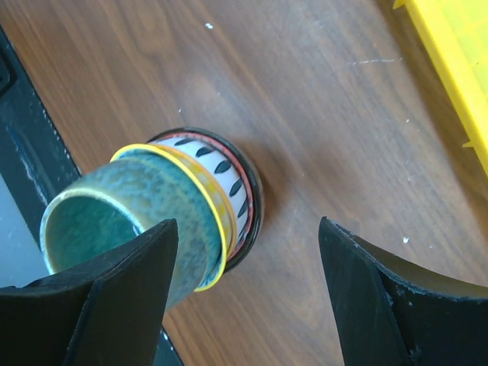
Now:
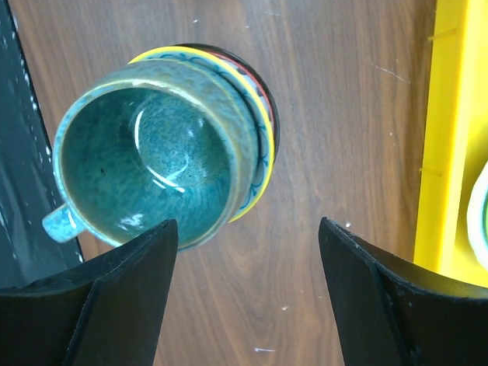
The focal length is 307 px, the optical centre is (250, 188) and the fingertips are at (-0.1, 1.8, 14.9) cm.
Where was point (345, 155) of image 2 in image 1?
[363, 164]
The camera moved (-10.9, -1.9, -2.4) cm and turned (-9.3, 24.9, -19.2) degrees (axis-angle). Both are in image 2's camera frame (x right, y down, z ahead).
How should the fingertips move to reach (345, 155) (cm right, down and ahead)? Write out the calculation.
Same point in image 1: (363, 164)
Lens distortion: small
With the camera's turn undone = (363, 164) rotated by (9.3, -24.9, 19.2) degrees = (237, 131)
Shift in x = 237 − 345 = -108 px
Pixels from centre = 237 − 250 = -13 px
Depth = (focal length × move right − pixels from centre × move ahead) ÷ shift = (307 × (-10.9) − (-13) × (-2.4)) ÷ (-108) = (-3346.3 − 31.2) ÷ (-108) = -3377.5 ÷ (-108) = 31.3 cm
Right of the camera = (x − centre x) × depth ÷ focal length = (345 − 250) × 31.3 ÷ 307 = 9.7 cm
Down from the camera = (y − centre y) × depth ÷ focal length = (155 − 188) × 31.3 ÷ 307 = -3.4 cm
Offset = (right, down, depth) − fingertips = (9.7, -3.4, 31.3) − (-0.1, 1.8, 14.9) = (9.8, -5.2, 16.4) cm
Would closing now pinch that exact spot? no
